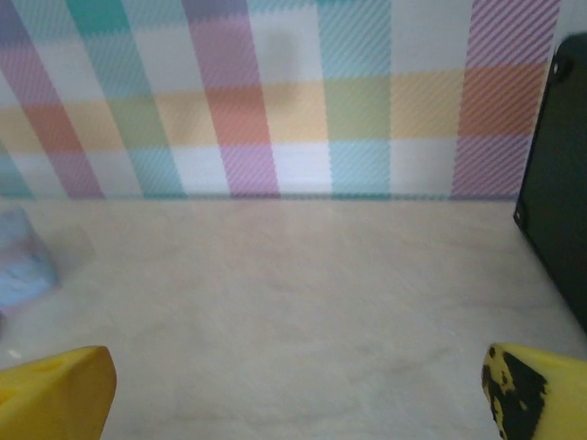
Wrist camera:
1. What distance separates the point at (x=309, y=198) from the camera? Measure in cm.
60 cm, roughly.
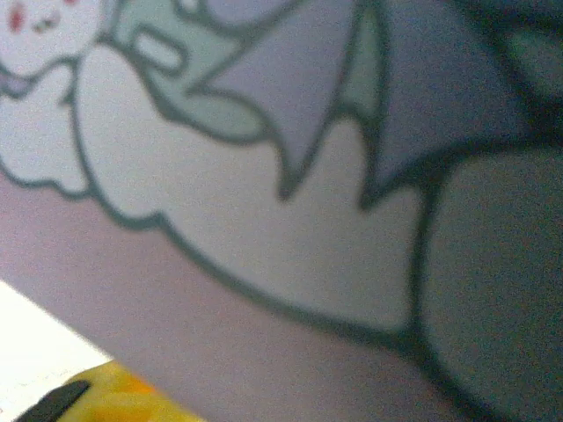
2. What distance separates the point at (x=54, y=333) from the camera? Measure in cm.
15 cm, roughly.
